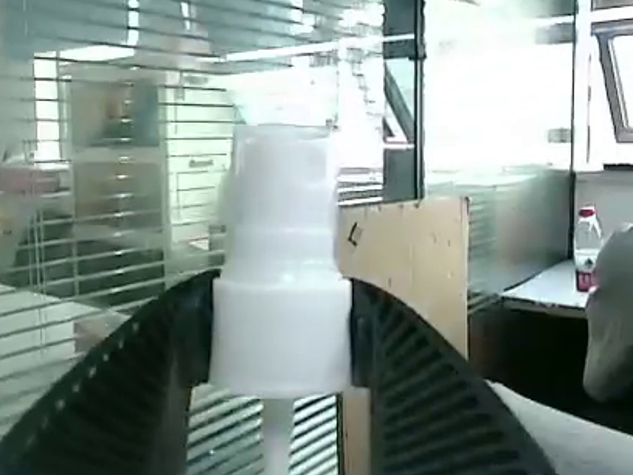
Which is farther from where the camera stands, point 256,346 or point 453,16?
point 453,16

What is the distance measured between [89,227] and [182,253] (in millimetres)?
144

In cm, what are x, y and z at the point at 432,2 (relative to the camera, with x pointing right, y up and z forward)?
(22.4, 45.6, 134.5)

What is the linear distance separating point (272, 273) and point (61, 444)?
1.89 inches

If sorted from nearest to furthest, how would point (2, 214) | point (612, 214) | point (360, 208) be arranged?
point (2, 214) → point (360, 208) → point (612, 214)

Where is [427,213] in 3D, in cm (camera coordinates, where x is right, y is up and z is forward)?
(21.3, 4.7, 134.7)

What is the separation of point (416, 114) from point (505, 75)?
1.363ft

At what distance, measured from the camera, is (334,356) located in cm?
12.8

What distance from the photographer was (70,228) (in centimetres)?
76.8

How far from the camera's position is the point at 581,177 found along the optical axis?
208.9cm

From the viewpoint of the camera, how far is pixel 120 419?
9.5 cm

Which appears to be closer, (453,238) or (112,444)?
(112,444)

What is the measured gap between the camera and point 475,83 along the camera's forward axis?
1521mm

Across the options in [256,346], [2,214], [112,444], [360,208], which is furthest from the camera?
[360,208]

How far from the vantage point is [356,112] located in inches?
46.49

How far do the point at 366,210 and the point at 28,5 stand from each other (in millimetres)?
653

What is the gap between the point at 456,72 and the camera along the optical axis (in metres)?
1.45

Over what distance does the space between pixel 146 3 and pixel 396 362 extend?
0.79 meters

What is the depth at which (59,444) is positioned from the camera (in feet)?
0.29

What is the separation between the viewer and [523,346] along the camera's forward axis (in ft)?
5.84

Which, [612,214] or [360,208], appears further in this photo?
[612,214]

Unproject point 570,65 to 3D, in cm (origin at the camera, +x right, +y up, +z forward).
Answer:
(71.1, 48.2, 196.9)

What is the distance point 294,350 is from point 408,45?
1.23 metres
